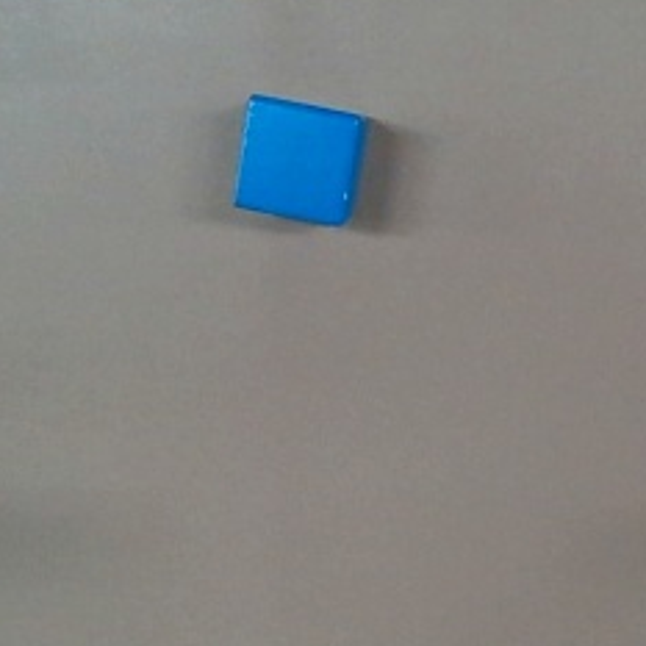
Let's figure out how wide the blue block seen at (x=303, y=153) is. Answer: Looks like 0.052 meters.
